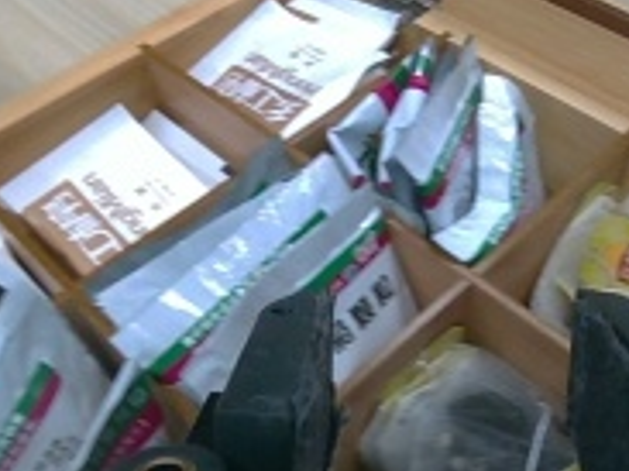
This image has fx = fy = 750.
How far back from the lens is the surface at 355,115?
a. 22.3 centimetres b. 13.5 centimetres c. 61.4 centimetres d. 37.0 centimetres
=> a. 22.3 centimetres
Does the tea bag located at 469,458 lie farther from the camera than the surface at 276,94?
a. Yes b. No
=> b. No
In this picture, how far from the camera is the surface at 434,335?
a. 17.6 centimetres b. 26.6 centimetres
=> a. 17.6 centimetres
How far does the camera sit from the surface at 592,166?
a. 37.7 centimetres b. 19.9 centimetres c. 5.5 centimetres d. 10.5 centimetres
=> b. 19.9 centimetres
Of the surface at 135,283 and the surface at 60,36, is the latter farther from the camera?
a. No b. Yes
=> b. Yes
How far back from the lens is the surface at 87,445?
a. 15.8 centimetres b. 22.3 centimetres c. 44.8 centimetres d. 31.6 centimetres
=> a. 15.8 centimetres
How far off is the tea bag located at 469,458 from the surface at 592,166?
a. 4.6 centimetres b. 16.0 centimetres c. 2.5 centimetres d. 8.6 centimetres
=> d. 8.6 centimetres
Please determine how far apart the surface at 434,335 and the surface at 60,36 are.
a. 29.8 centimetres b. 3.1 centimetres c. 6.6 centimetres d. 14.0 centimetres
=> a. 29.8 centimetres
